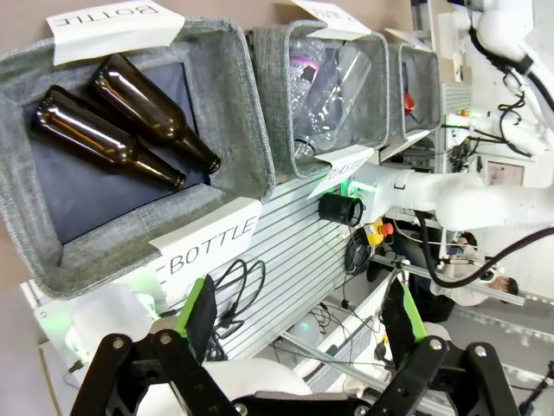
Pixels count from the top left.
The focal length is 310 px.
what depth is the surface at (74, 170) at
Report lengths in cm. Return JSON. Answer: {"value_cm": 30}
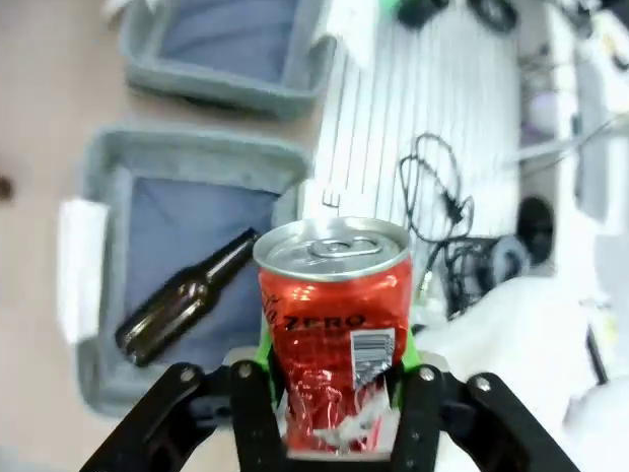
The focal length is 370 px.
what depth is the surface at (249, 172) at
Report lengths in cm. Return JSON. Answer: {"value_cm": 40}
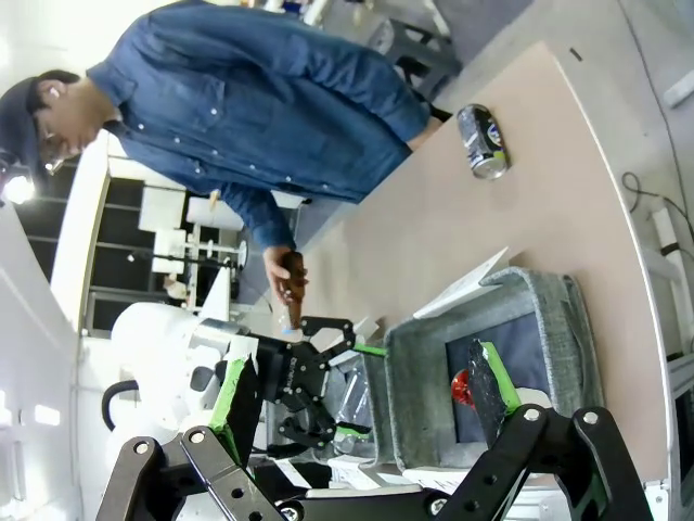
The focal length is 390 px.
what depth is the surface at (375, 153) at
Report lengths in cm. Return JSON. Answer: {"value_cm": 83}
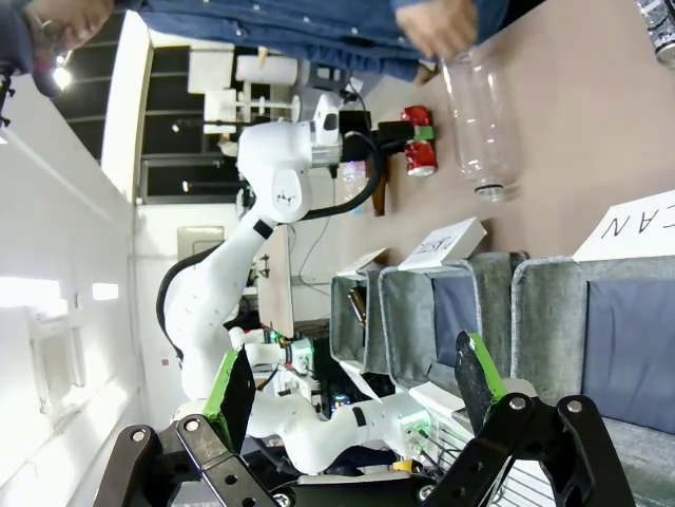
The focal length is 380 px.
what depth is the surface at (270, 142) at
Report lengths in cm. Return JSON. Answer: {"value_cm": 62}
